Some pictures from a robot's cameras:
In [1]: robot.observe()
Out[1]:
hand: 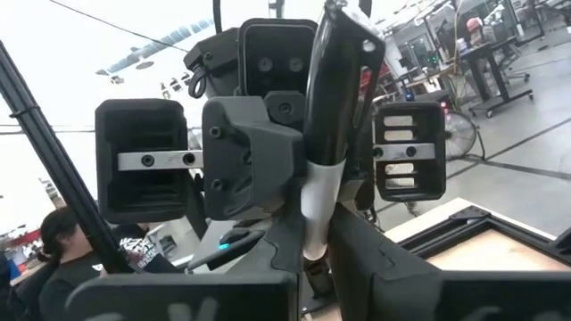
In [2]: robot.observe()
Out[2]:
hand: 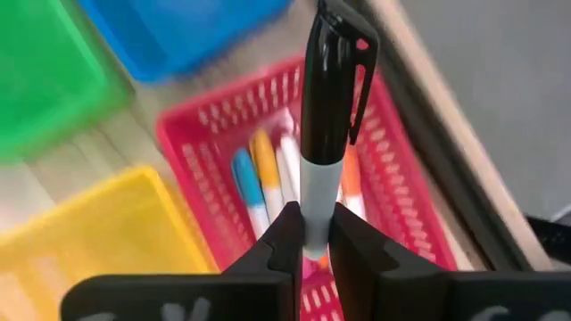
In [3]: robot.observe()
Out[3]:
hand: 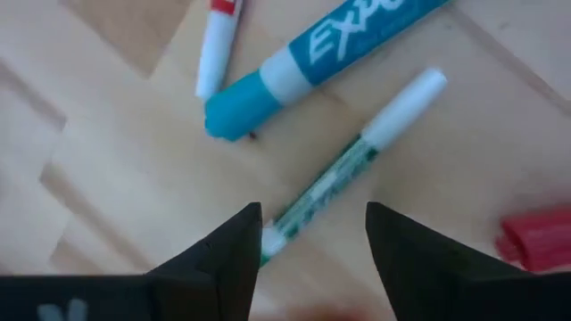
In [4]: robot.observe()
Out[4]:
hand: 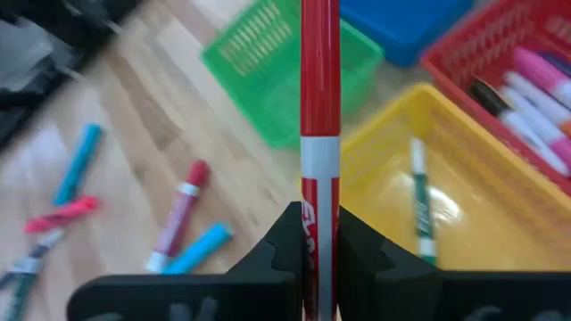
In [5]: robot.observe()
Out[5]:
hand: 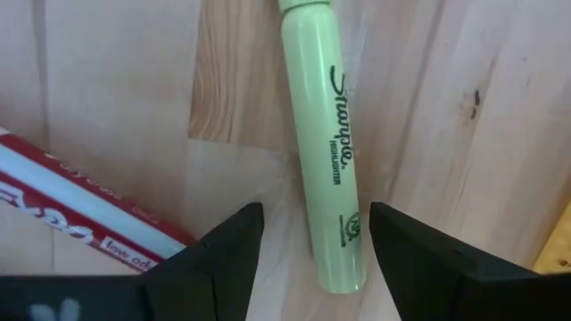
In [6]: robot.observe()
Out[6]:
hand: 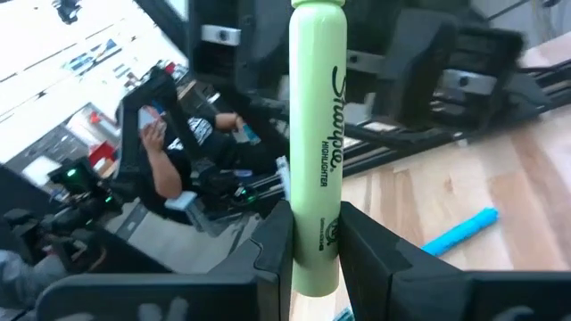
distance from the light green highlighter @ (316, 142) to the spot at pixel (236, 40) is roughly 4.3 inches
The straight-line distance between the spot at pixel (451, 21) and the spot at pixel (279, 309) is 5.7 inches.
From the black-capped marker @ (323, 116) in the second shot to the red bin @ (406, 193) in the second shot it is 4.5 inches.
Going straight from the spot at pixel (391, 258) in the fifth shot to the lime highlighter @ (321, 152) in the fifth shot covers 1.5 inches.
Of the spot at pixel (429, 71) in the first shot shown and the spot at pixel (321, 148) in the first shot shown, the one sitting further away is the spot at pixel (429, 71) in the first shot shown.
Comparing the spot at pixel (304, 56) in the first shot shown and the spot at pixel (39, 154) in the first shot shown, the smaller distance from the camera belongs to the spot at pixel (304, 56) in the first shot shown.
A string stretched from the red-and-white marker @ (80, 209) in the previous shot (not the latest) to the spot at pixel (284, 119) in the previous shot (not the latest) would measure 2.5 inches.
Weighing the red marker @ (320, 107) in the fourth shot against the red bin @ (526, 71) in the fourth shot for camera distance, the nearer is the red marker.
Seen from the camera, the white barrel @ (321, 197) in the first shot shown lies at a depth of 3.6 inches.
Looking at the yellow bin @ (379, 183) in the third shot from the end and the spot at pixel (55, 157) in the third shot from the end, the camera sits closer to the yellow bin @ (379, 183) in the third shot from the end.
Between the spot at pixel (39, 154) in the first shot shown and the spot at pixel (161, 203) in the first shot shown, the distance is 22.0 inches.
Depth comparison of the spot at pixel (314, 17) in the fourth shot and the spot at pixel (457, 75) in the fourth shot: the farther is the spot at pixel (457, 75) in the fourth shot.
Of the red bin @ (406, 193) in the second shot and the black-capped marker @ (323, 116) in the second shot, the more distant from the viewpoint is the red bin.
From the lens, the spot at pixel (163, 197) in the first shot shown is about 6.1 inches away.
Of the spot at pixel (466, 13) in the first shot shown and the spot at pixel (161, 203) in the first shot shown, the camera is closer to the spot at pixel (161, 203) in the first shot shown.
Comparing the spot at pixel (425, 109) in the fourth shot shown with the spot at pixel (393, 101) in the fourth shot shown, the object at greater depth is the spot at pixel (393, 101) in the fourth shot shown.
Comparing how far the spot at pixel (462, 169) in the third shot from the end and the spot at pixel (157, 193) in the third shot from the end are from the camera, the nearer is the spot at pixel (462, 169) in the third shot from the end.
